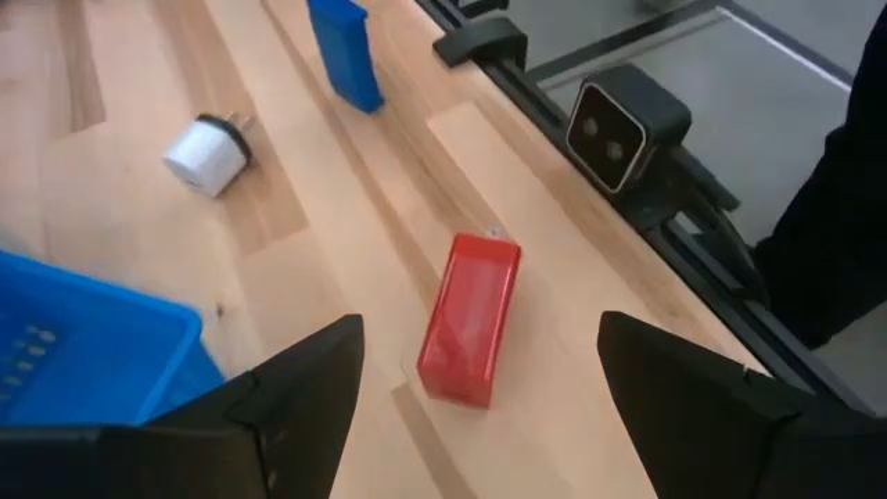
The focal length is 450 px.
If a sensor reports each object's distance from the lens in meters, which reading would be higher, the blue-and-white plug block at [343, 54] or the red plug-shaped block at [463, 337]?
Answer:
the blue-and-white plug block
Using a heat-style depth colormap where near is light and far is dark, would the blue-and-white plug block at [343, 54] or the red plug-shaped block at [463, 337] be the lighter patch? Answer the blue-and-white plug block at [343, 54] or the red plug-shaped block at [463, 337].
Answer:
the red plug-shaped block
